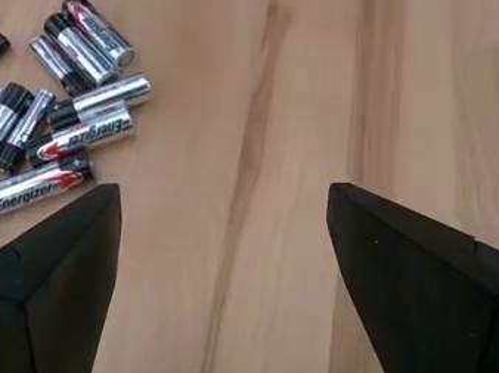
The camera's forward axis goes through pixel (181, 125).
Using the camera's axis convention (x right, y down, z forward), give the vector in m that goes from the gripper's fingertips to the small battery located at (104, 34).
(-0.049, -0.065, 0.131)

